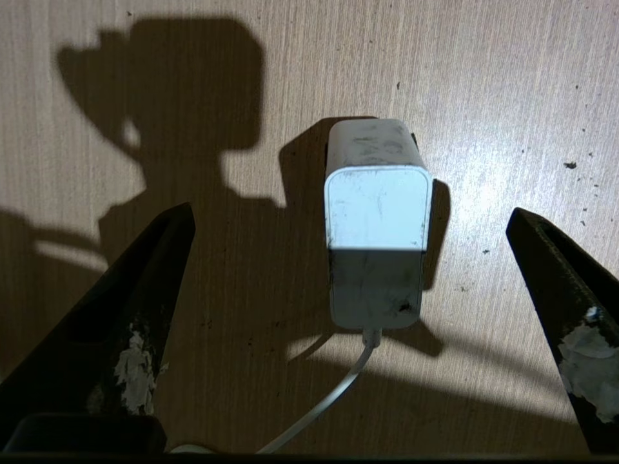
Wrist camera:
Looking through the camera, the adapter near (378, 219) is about 11.1 cm away.
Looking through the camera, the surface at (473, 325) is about 16.9 cm away.
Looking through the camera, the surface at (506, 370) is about 17.3 cm away.
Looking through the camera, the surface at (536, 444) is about 17.9 cm away.
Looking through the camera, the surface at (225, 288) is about 17.4 cm away.
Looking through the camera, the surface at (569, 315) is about 9.2 cm away.
